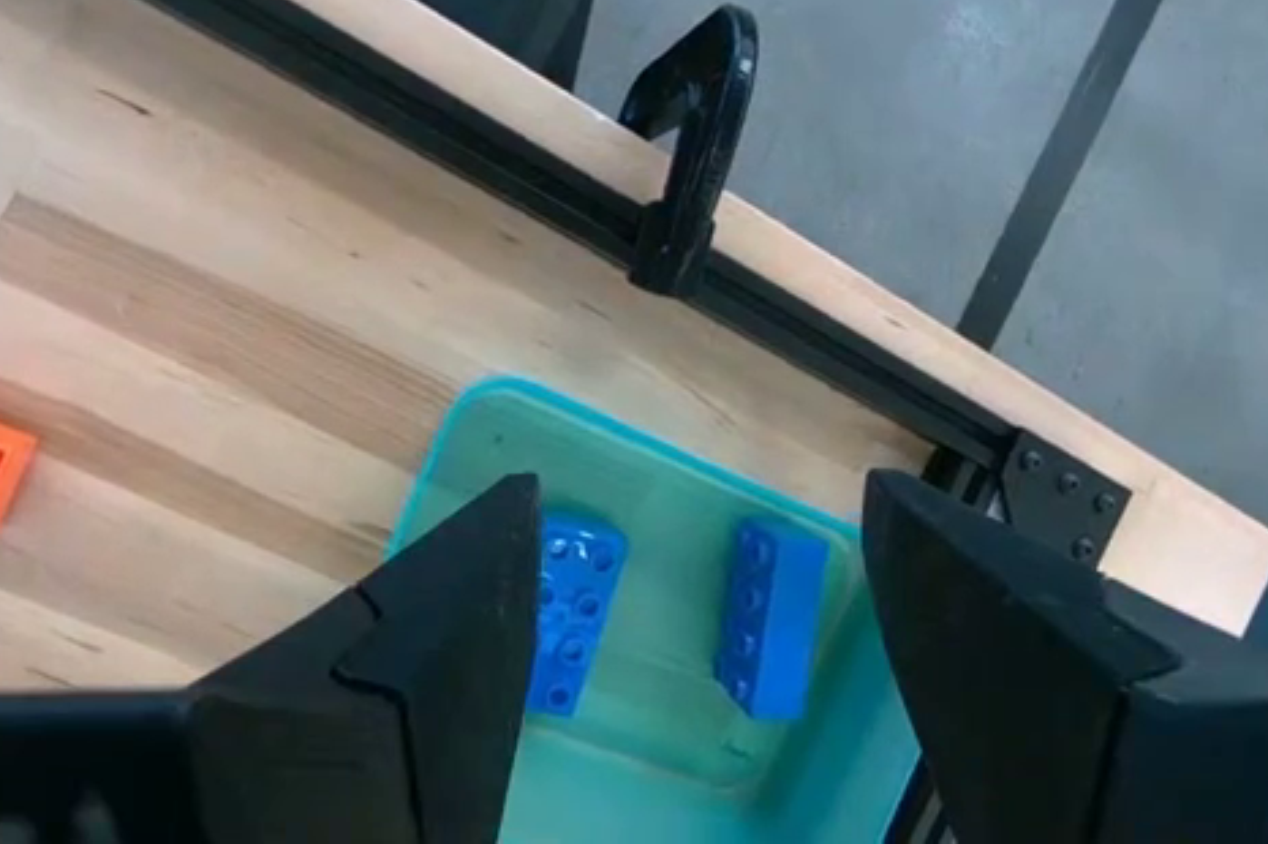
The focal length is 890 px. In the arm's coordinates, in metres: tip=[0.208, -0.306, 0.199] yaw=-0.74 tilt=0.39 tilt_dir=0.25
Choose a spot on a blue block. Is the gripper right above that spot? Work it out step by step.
Blue block: pixel (765, 608)
Spot straight below the gripper: (529, 387)
Offset right in the picture ≈ 0.081 m
Offset up in the picture ≈ -0.078 m
Picture right, in the arm's axes = (cos(yaw), sin(yaw)) = (cos(-0.74), sin(-0.74)) = (0.738, -0.674)
Picture up, in the arm's axes = (-sin(yaw), cos(yaw)) = (0.674, 0.738)
Move = offset right × picture right + offset up × picture up = 0.081 × (0.738, -0.674) + (-0.078) × (0.674, 0.738) = (0.007, -0.112) m
Target = tip + move = (0.208, -0.306) + (0.007, -0.112) = (0.215, -0.418) m
Length of the move = √(0.007² + (-0.112)²) = 0.112 m
Lined up (within 0.02 m)? 0.112 ≥ 0.02, so no
